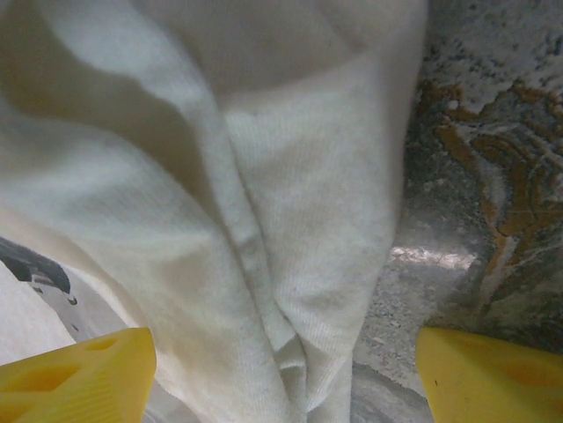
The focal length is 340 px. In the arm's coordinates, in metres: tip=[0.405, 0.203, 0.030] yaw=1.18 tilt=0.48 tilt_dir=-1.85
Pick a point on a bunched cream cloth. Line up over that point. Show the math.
Bunched cream cloth: pixel (264, 229)
Where the gripper would land: (286, 342)
Offset right in the image ≈ -0.005 m
Offset up in the image ≈ 0.035 m
Image right, in the arm's axes = (cos(yaw), sin(yaw)) = (cos(1.18), sin(1.18)) = (0.381, 0.925)
Image up, in the arm's axes = (-sin(yaw), cos(yaw)) = (-0.925, 0.381)
Move = offset right · image right + offset up · image up = -0.005 · (0.381, 0.925) + 0.035 · (-0.925, 0.381) = (-0.034, 0.009) m
Goal = tip + move = (0.405, 0.203) + (-0.034, 0.009) = (0.371, 0.212) m
Length of the move = √((-0.034)² + 0.009²) = 0.035 m
Lined up already (within 0.02 m)? 0.035 ≥ 0.02, so no
